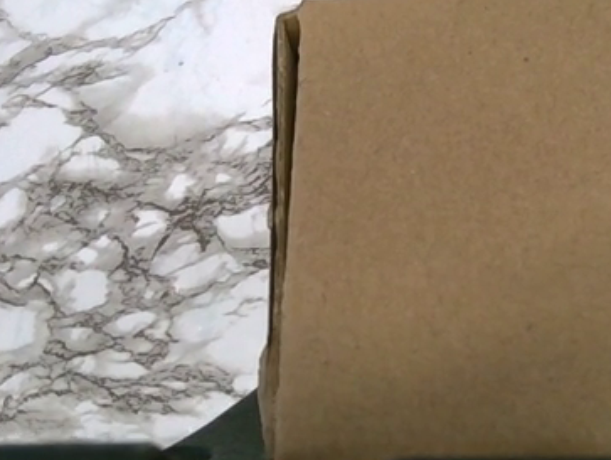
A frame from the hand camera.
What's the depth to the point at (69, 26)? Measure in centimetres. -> 40.6
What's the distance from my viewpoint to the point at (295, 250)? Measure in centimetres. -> 7.8
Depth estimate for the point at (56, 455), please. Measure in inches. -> 1.4
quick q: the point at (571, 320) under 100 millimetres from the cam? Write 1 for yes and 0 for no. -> 1
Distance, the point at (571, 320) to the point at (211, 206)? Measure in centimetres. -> 28.5
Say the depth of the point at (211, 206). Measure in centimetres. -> 34.1
